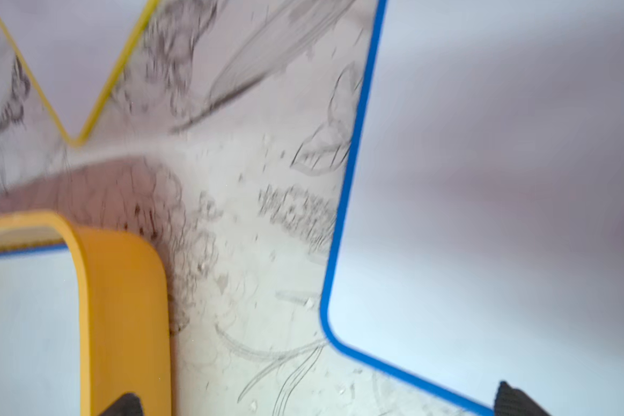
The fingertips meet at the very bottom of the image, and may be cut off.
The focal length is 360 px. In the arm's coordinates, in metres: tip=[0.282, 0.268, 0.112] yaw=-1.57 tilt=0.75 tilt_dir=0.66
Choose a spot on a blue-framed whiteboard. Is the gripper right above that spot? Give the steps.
Blue-framed whiteboard: at (588, 239)
Where the gripper would land: (422, 336)
Error right in the image ≈ 0.071 m
Error up in the image ≈ 0.045 m
Image right, in the arm's axes = (cos(yaw), sin(yaw)) = (cos(-1.57), sin(-1.57)) = (0.001, -1.000)
Image up, in the arm's axes = (-sin(yaw), cos(yaw)) = (1.000, 0.001)
Move = error right × image right + error up × image up = 0.071 × (0.001, -1.000) + 0.045 × (1.000, 0.001) = (0.045, -0.071) m
Target = tip + move = (0.282, 0.268) + (0.045, -0.071) = (0.327, 0.197) m
Distance to move = √(0.045² + (-0.071)²) = 0.084 m
Lined up (within 0.02 m)? 0.084 ≥ 0.02, so no
